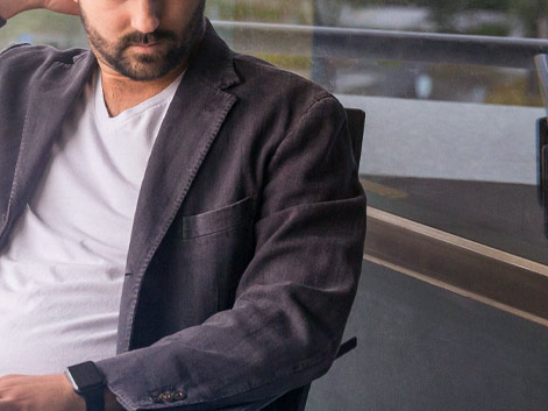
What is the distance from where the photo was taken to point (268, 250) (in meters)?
1.80

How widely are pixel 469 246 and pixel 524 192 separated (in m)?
0.20

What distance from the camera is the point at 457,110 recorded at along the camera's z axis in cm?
223

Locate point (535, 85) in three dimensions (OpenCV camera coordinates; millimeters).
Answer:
(432, -198, 2078)

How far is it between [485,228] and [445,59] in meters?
0.31

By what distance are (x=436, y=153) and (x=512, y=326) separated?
342mm

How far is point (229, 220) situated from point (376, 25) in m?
0.68

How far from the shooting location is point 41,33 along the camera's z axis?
3.44 meters

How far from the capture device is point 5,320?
193 centimetres

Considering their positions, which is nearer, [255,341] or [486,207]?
[255,341]

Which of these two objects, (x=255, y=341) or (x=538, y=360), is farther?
(x=538, y=360)

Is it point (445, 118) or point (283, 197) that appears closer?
point (283, 197)

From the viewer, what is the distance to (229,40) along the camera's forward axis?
2.89m

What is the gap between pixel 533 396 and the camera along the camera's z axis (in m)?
2.29

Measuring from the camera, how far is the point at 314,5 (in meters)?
2.56

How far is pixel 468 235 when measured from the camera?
2.30 meters

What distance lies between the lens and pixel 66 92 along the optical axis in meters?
2.05

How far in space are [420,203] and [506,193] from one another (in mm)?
261

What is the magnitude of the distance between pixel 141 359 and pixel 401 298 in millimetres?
978

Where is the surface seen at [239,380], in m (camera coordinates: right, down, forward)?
(-0.05, 0.23, 1.68)

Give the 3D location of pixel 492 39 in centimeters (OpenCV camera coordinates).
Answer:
(37, -28, 214)
